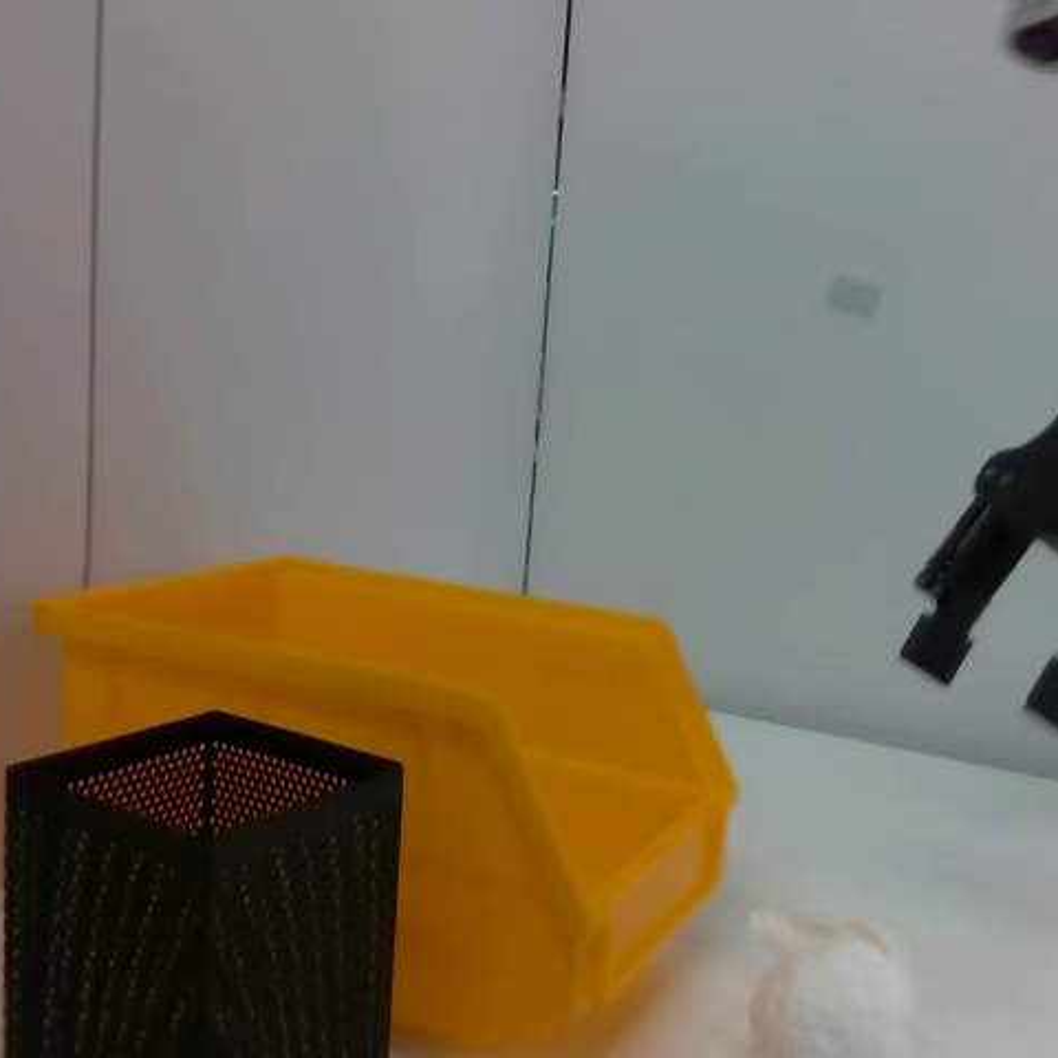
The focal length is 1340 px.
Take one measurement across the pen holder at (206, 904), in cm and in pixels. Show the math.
Real size: about 9.6 cm
Opposite edges: (5, 884), (397, 884)
Size in the image = 397 - 5 = 392 px
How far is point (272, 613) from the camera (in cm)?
57.6
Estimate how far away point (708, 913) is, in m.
0.542
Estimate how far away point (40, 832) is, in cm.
32.4
